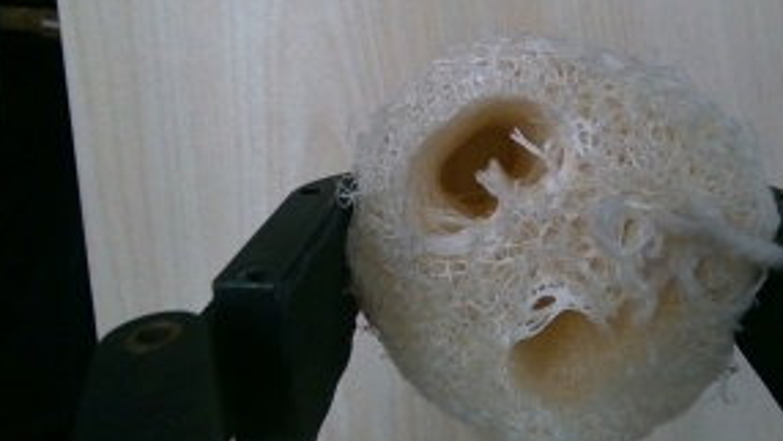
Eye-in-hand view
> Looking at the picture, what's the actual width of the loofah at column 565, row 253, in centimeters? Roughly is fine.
roughly 5 centimeters
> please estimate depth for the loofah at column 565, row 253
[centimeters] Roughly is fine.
roughly 7 centimeters
